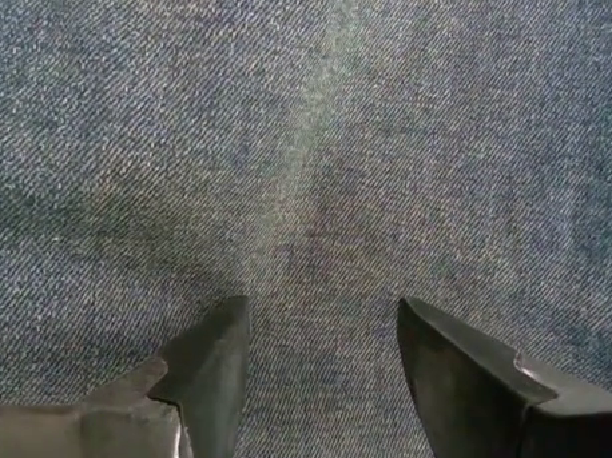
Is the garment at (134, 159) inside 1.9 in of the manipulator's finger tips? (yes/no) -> No.
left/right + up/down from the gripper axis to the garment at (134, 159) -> 1.9 in to the left / 1.5 in up.
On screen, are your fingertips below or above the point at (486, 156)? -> Below.
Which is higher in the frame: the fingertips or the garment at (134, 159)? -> The garment at (134, 159).
